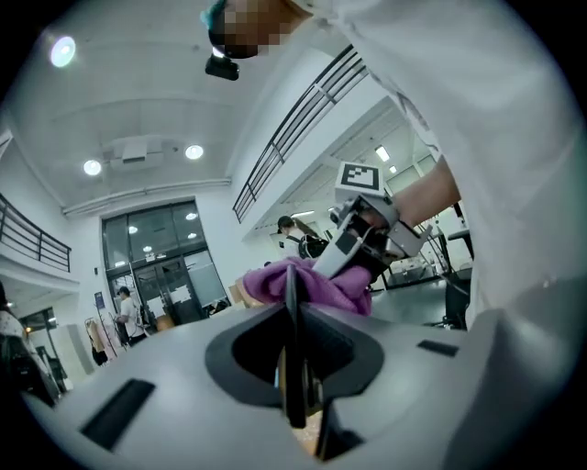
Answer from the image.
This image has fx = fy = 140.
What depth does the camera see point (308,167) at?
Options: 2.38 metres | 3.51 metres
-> 2.38 metres
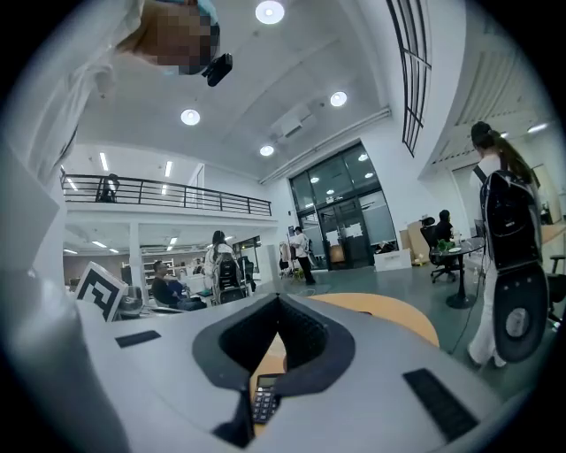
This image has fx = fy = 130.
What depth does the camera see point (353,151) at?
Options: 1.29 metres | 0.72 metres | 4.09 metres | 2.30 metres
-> 4.09 metres
